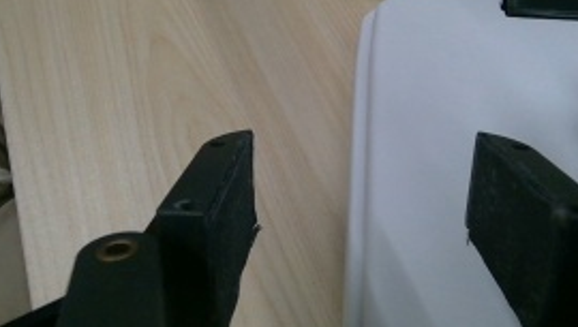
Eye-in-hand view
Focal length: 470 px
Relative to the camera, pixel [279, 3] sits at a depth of 0.218 metres.
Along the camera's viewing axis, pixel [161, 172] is 0.184 metres out.
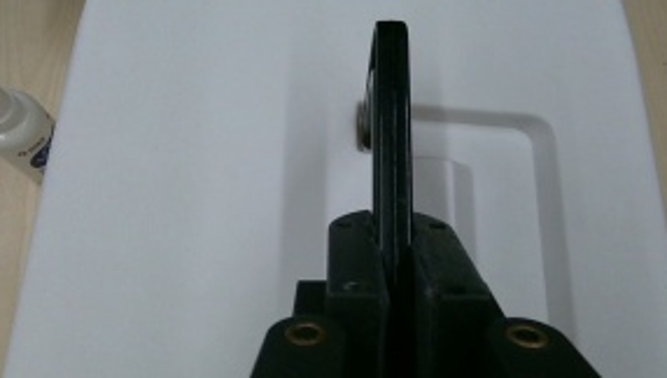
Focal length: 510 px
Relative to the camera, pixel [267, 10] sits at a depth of 0.156 metres.
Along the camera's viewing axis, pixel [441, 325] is 0.074 metres out.
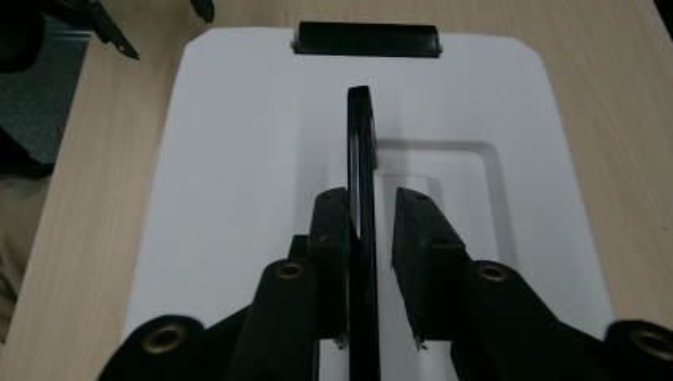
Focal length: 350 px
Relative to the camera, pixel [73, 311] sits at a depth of 0.250 metres.
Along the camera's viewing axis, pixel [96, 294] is 0.254 metres out.
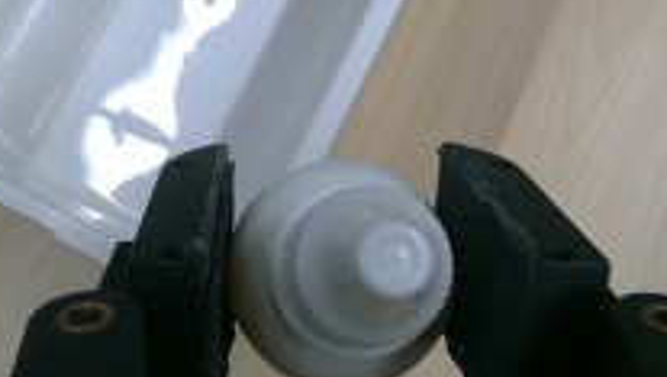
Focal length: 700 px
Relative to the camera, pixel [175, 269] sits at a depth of 0.074 metres.
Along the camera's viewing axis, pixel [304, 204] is 0.086 metres out.
